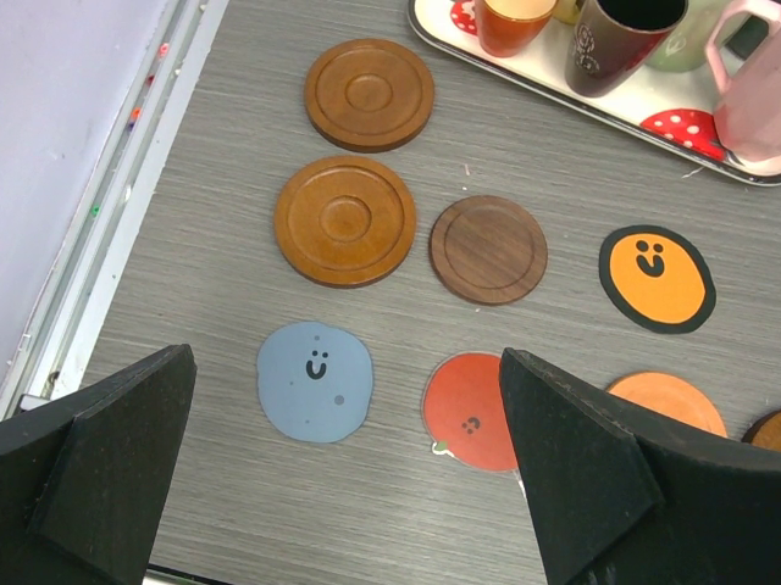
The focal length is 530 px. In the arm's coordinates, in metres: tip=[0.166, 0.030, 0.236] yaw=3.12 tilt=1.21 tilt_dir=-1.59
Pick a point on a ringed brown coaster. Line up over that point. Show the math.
Ringed brown coaster: at (367, 82)
Going straight down, the gripper lands at: (350, 431)
Gap right in the image: about 0.015 m
Gap up in the image: about 0.287 m
Image right, in the arm's axes = (cos(yaw), sin(yaw)) = (cos(3.12), sin(3.12)) = (-1.000, 0.022)
Image up, in the arm's axes = (-sin(yaw), cos(yaw)) = (-0.022, -1.000)
Move = gap right * image right + gap up * image up = 0.015 * (-1.000, 0.022) + 0.287 * (-0.022, -1.000) = (-0.021, -0.287) m
Target = tip + move = (0.166, 0.030) + (-0.021, -0.287) = (0.145, -0.257) m
Distance to move = sqrt((-0.021)^2 + (-0.287)^2) = 0.288 m
Lined up already (within 0.02 m)? 0.288 >= 0.02, so no
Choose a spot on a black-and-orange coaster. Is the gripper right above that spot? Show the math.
Black-and-orange coaster: at (654, 273)
Going straight down, the gripper lands at: (350, 431)
Gap right in the image: about 0.231 m
Gap up in the image: about 0.115 m
Image right, in the arm's axes = (cos(yaw), sin(yaw)) = (cos(3.12), sin(3.12)) = (-1.000, 0.022)
Image up, in the arm's axes = (-sin(yaw), cos(yaw)) = (-0.022, -1.000)
Move = gap right * image right + gap up * image up = 0.231 * (-1.000, 0.022) + 0.115 * (-0.022, -1.000) = (-0.234, -0.110) m
Target = tip + move = (0.166, 0.030) + (-0.234, -0.110) = (-0.068, -0.080) m
Distance to move = sqrt((-0.234)^2 + (-0.110)^2) = 0.259 m
Lined up (within 0.02 m)? 0.259 >= 0.02, so no
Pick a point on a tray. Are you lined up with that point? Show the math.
Tray: at (658, 106)
Going straight down, the gripper lands at: (350, 431)
Gap right in the image: about 0.260 m
Gap up in the image: about 0.266 m
Image right, in the arm's axes = (cos(yaw), sin(yaw)) = (cos(3.12), sin(3.12)) = (-1.000, 0.022)
Image up, in the arm's axes = (-sin(yaw), cos(yaw)) = (-0.022, -1.000)
Move = gap right * image right + gap up * image up = 0.260 * (-1.000, 0.022) + 0.266 * (-0.022, -1.000) = (-0.266, -0.260) m
Target = tip + move = (0.166, 0.030) + (-0.266, -0.260) = (-0.100, -0.230) m
Distance to move = sqrt((-0.266)^2 + (-0.260)^2) = 0.372 m
Lined up (within 0.02 m)? 0.372 >= 0.02, so no
